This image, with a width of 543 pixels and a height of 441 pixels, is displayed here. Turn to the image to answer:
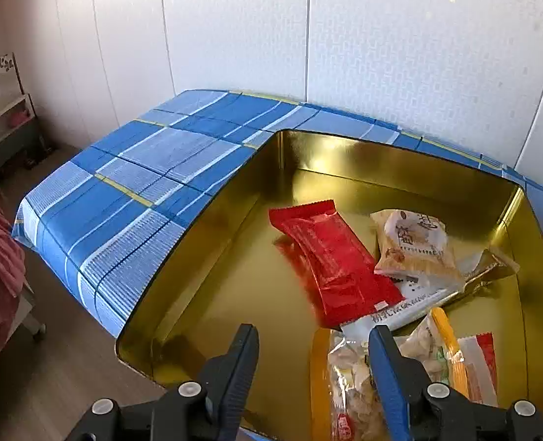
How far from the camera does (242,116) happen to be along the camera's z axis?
0.479 meters

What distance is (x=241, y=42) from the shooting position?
1.715 ft

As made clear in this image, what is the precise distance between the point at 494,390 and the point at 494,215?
0.208 metres

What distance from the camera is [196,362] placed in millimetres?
184

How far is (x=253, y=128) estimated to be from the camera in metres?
0.441

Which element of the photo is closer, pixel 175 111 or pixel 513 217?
pixel 513 217

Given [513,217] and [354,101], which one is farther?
[354,101]

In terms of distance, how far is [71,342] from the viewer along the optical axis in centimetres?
63.9

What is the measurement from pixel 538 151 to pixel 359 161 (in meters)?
0.313

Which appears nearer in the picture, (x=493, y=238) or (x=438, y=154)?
(x=493, y=238)

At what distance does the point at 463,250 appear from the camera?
9.52 inches

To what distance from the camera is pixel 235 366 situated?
82mm

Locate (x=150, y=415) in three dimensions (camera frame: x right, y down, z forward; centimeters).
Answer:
(-3.6, 5.2, 6.6)

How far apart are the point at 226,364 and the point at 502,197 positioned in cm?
30.9

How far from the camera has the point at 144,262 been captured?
0.842ft

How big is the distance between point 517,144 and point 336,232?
1.183 feet

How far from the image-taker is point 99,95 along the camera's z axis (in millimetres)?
940

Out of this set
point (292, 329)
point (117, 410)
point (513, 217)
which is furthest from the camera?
point (513, 217)

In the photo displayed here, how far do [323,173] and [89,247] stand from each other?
268 millimetres

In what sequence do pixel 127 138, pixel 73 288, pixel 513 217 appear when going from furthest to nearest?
pixel 127 138
pixel 73 288
pixel 513 217

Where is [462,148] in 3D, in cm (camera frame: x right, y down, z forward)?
(28.1, -11.7, 38.0)

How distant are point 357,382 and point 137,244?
231 mm

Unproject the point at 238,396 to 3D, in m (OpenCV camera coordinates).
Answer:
(-0.011, 0.050, 0.076)
